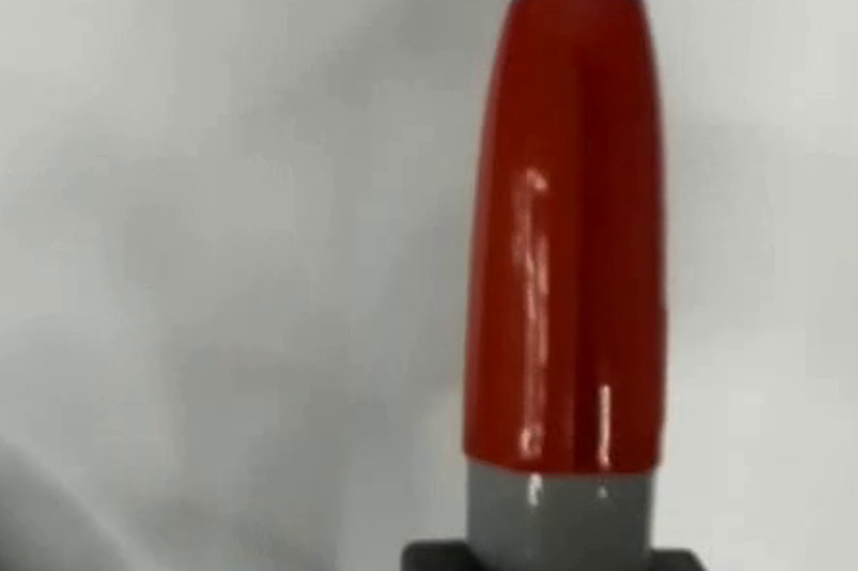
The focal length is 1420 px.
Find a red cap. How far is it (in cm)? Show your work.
Pixel: (566, 252)
Edges: (472, 225), (662, 231)
Size in the image = sqrt((662 - 472)^2 + (231 - 225)^2) = 190 px
True size: about 2.0 cm
Depth = focal length * true size / size in the image = 1420 * 2.0 / 190 = 14.9 cm
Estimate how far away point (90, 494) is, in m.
0.26
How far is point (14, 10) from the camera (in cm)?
23.5
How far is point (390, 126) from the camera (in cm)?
23.9
